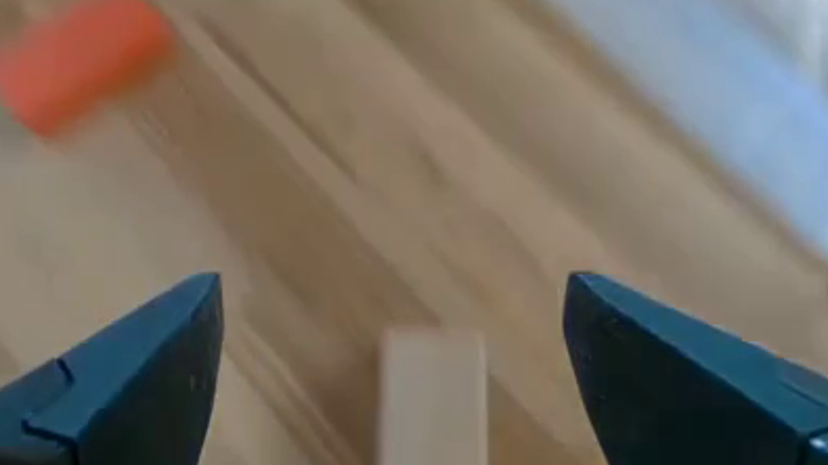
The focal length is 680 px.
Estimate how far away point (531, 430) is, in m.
0.219
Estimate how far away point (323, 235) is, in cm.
23.9
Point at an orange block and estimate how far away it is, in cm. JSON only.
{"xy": [82, 55], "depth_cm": 24.5}
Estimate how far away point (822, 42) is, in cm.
26.4
